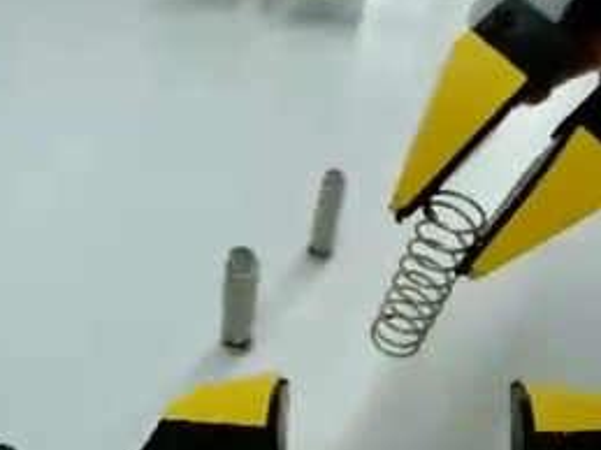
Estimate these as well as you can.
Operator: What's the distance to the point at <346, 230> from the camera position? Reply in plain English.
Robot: That's 33.0 cm.
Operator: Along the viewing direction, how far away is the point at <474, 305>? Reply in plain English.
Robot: 28.2 cm from the camera.
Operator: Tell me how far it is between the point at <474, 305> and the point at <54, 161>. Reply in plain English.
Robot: 31.4 cm or so.
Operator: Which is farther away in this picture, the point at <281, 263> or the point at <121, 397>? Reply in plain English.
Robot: The point at <281, 263> is further.
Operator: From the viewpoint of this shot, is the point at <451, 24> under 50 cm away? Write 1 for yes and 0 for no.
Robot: 0
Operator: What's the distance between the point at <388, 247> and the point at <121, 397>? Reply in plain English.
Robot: Around 19.3 cm.
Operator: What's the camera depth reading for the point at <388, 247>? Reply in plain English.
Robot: The camera is 32.0 cm from the point at <388, 247>.
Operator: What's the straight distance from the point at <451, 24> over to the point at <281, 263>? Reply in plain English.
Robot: That's roughly 94.7 cm.
